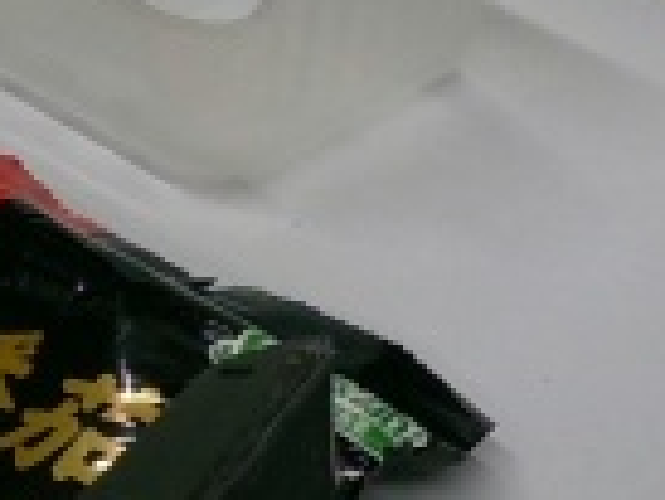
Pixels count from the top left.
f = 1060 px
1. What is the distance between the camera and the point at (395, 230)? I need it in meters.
0.294 meters.
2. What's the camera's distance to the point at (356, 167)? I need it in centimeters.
31.6 centimeters.
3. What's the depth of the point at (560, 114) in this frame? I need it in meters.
0.354 meters.
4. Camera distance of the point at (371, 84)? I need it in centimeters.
32.8 centimeters.
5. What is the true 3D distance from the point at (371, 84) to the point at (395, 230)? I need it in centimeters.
5.6 centimeters.
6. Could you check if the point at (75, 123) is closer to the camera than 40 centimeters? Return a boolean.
True
